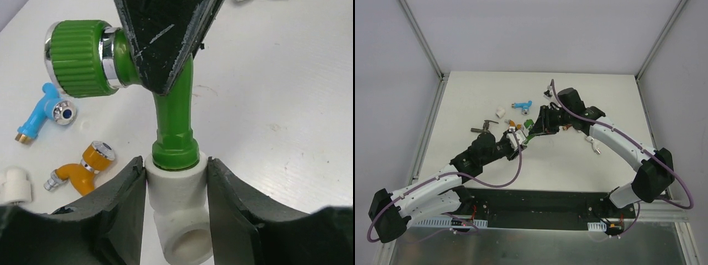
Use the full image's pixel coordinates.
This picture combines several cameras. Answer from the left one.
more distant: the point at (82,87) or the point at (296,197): point at (296,197)
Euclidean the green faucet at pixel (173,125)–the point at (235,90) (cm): 24.9
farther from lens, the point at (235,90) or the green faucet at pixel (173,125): point at (235,90)
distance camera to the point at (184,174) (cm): 12.5
